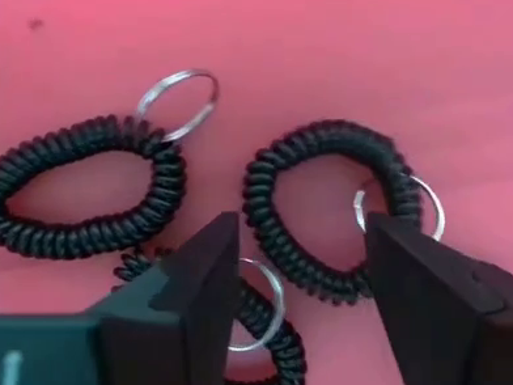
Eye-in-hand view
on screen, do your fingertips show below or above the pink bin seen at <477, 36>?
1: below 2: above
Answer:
1
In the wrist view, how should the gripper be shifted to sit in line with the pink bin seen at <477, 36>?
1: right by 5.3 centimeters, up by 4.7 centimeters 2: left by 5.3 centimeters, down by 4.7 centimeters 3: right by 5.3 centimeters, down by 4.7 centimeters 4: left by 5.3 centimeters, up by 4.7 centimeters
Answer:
1
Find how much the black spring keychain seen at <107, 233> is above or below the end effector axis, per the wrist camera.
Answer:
Down by 0.4 centimeters.
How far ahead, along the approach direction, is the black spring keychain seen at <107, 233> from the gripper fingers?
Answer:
0.6 centimeters.
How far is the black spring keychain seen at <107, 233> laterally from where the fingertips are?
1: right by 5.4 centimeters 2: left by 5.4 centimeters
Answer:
2
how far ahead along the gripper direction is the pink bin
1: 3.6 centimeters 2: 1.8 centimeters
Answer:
1
